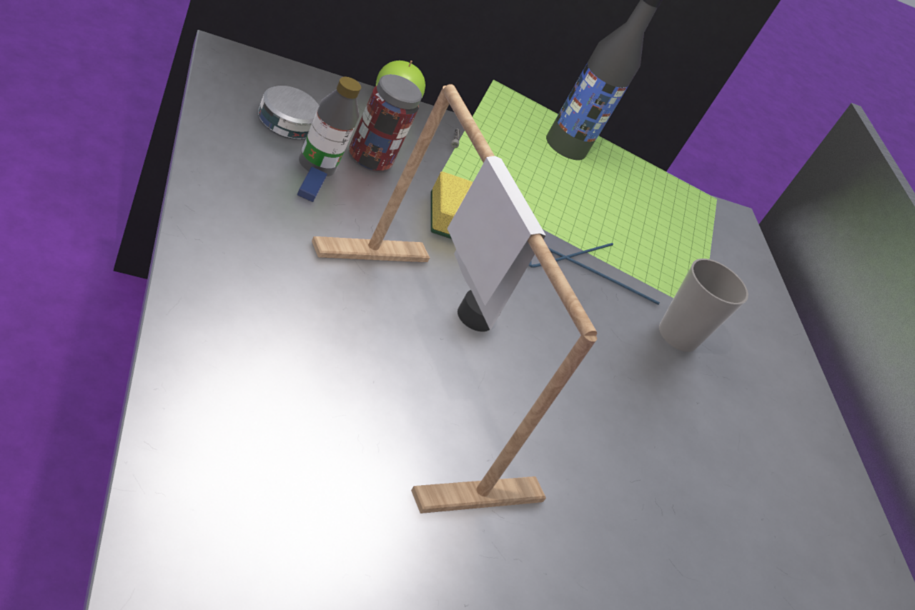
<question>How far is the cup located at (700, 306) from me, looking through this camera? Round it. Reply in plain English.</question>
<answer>I'd estimate 151 cm.</answer>
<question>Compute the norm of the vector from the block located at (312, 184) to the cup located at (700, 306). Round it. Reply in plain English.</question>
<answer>55 cm</answer>
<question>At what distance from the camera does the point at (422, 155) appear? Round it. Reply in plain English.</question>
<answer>About 133 cm from the camera.</answer>
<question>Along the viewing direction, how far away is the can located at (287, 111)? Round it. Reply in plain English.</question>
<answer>It's 153 cm away.</answer>
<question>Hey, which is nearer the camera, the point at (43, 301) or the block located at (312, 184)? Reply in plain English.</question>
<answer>The block located at (312, 184), it seems.</answer>
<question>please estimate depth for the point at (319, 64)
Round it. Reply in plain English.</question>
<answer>Depth: 210 cm.</answer>
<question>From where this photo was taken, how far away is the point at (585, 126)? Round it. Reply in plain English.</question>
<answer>Estimated at 179 cm.</answer>
